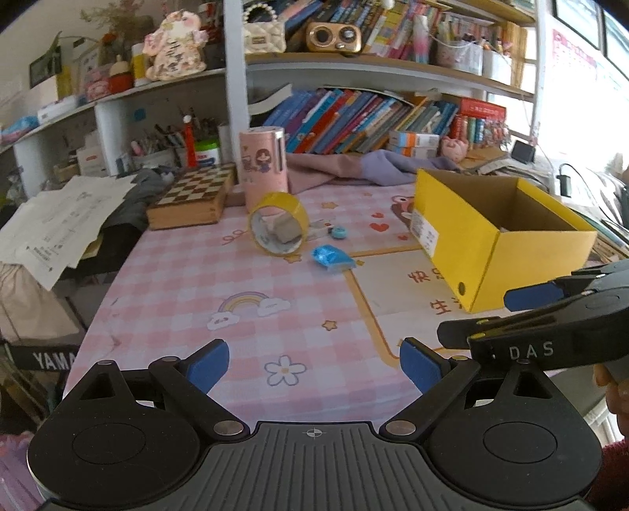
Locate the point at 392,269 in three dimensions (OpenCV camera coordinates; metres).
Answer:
(0.110, -0.003, 0.416)

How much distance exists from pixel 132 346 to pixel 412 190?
666 mm

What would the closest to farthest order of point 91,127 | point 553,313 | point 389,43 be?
point 553,313
point 389,43
point 91,127

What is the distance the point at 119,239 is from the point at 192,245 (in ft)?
0.557

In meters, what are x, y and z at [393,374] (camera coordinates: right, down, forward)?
(0.077, 0.103, 0.275)

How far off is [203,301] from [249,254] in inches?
4.60

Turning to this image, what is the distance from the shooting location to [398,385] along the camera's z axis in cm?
26.4

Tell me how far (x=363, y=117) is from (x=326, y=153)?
15.1cm

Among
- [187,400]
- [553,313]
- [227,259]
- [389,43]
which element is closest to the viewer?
[187,400]

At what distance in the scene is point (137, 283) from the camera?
15.50 inches

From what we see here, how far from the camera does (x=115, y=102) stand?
0.639 metres

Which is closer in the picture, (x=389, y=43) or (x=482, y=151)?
(x=389, y=43)

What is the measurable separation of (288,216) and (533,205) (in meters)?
0.451

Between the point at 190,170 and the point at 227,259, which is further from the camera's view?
the point at 190,170

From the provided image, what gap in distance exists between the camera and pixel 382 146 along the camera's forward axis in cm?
79.9

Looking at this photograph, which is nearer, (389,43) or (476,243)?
(476,243)

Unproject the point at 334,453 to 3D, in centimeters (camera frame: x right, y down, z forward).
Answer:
(0.4, 3.8, 5.2)

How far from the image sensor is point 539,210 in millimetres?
420

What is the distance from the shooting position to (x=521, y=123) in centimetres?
82.3

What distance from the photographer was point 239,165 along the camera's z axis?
0.701m

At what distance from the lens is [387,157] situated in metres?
0.716

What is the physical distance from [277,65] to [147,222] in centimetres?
54.3

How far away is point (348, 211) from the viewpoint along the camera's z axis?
57.4 cm
